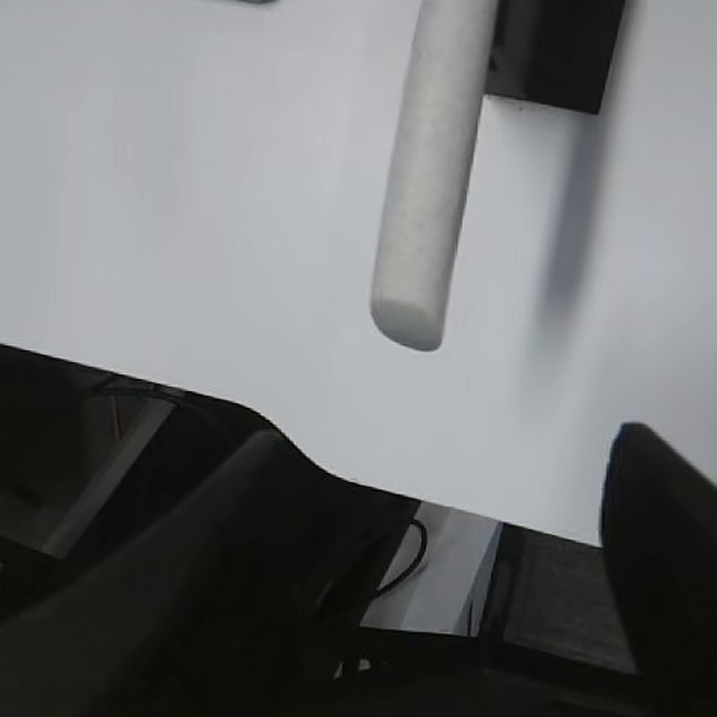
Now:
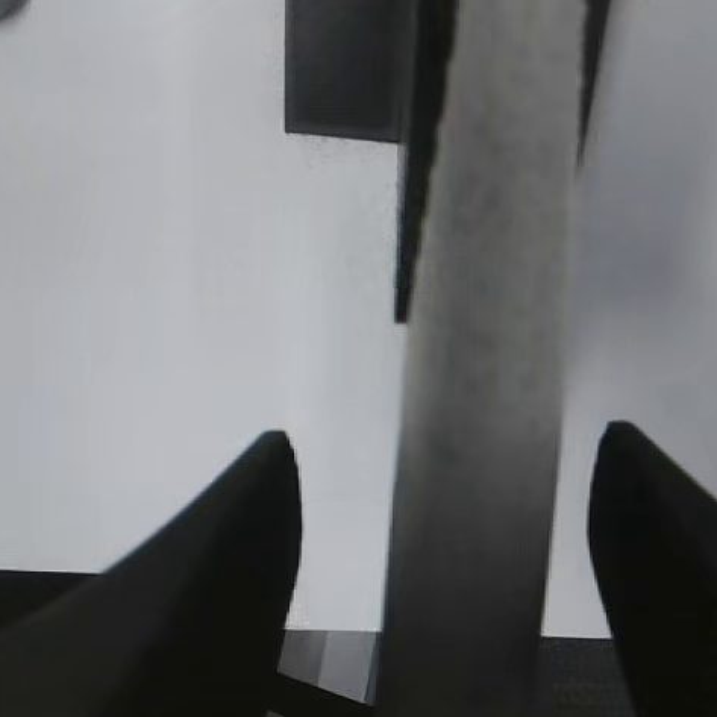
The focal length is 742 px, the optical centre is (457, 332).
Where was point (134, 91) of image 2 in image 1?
[331, 48]
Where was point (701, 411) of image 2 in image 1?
[692, 333]
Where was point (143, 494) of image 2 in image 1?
[273, 337]
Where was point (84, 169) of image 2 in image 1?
[292, 93]
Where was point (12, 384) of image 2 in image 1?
[214, 235]
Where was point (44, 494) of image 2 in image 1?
[210, 326]
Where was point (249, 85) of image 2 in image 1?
[398, 49]
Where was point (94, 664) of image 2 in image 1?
on the gripper
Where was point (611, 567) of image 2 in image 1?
on the gripper
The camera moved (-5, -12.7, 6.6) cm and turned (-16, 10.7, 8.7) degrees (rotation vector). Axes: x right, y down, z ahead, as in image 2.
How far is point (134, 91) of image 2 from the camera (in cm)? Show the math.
In image 1: (331, 48)
Lens distortion: small
With the camera's turn undone = (331, 48) rotated by (16, -10.7, -8.7) degrees = (75, -213)
Shift in y = -213 - 91 = -304 px
Pixels from centre = -213 - 332 = -545 px
Depth = (focal length * move down - pixels from centre * move ahead) / shift = (742 * (-12.7) - (-545) * 6.6) / (-304) = (-9423.4 - (-3597)) / (-304) = -5826.4 / (-304) = 19.2 cm
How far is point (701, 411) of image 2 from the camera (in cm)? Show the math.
In image 1: (692, 333)
Lens distortion: small
With the camera's turn undone = (692, 333) rotated by (16, -10.7, -8.7) degrees = (535, 99)
Shift in y = 99 - 411 = -312 px
Pixels from centre = 99 - 332 = -233 px
Depth = (focal length * move down - pixels from centre * move ahead) / shift = (742 * (-12.7) - (-233) * 6.6) / (-312) = (-9423.4 - (-1537.8)) / (-312) = -7885.6 / (-312) = 25.3 cm
